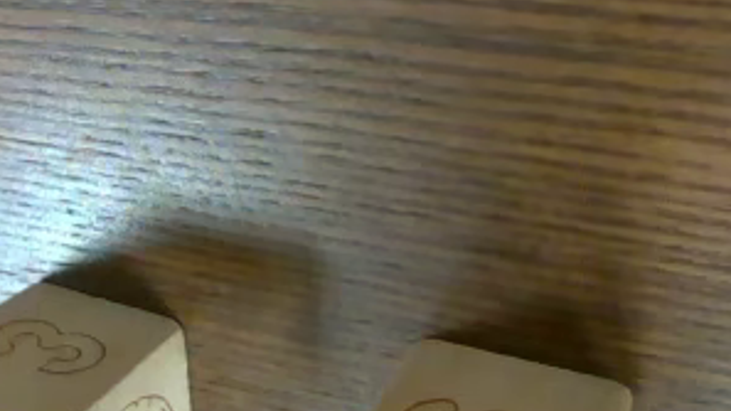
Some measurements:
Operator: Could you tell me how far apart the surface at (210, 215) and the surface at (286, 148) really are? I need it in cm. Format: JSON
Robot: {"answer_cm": 1.8}
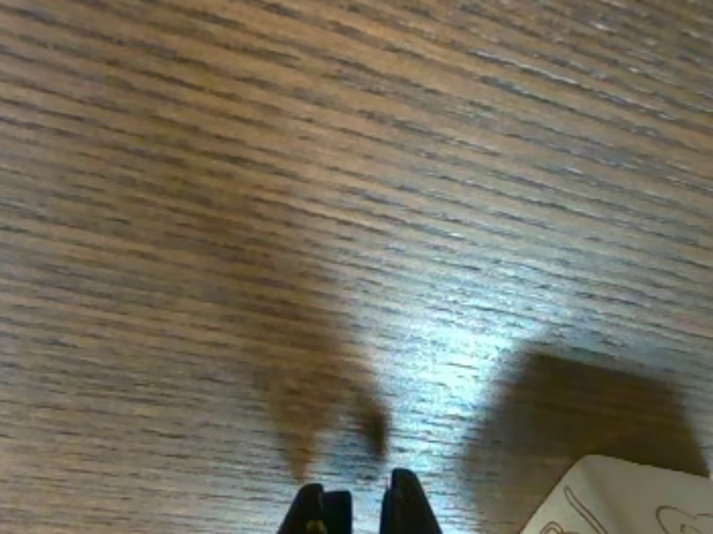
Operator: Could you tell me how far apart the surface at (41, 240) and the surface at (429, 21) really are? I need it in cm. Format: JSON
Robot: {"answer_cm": 4.8}
